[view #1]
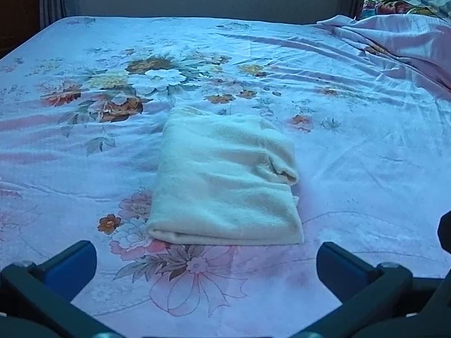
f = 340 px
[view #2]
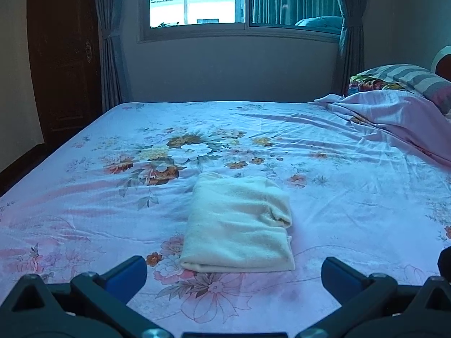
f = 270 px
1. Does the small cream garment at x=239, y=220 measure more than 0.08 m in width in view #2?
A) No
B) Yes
B
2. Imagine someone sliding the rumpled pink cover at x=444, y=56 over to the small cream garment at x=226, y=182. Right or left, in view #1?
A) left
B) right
A
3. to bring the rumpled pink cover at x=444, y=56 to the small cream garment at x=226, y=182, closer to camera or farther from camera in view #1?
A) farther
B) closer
B
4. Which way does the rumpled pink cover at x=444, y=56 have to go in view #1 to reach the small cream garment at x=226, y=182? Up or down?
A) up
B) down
B
